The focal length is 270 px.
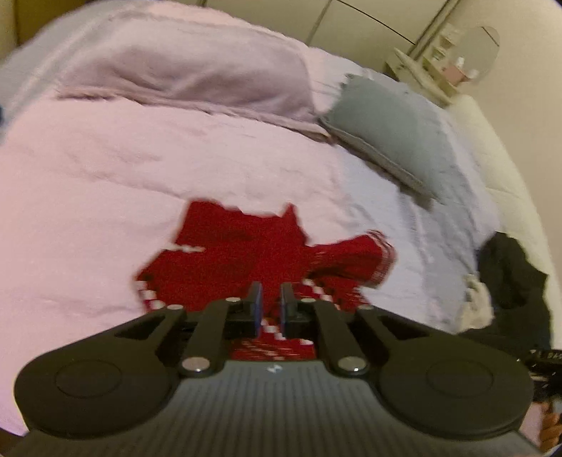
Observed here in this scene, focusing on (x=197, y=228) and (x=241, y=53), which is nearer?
(x=197, y=228)

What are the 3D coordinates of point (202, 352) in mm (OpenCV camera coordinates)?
(-22, 35, 67)

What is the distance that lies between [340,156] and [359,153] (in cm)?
8.7

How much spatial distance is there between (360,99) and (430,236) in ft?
1.499

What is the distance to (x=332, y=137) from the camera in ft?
2.361

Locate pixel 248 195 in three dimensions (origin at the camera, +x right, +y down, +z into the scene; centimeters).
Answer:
(-6.5, -6.5, 51.9)

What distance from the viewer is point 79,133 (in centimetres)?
42.5

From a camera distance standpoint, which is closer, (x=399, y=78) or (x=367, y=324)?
(x=367, y=324)

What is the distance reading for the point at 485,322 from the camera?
0.553m

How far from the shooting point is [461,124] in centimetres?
108.2

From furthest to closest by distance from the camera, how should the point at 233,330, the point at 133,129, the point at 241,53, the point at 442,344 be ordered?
the point at 241,53 > the point at 133,129 > the point at 233,330 > the point at 442,344

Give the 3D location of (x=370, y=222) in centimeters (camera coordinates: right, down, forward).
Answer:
(21.5, -1.4, 61.8)

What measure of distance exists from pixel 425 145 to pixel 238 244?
663 millimetres

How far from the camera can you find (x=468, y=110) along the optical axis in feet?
3.517

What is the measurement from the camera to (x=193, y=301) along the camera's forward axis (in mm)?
370

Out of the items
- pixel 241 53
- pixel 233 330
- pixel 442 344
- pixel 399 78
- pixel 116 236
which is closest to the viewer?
pixel 442 344

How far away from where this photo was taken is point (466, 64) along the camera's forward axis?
1117 mm

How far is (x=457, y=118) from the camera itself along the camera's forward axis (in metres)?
1.100

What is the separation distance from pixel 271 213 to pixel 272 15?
6.096 feet

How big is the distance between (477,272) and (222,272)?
780 mm

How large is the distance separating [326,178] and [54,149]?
63.4 centimetres

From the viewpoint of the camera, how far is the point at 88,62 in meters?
0.446
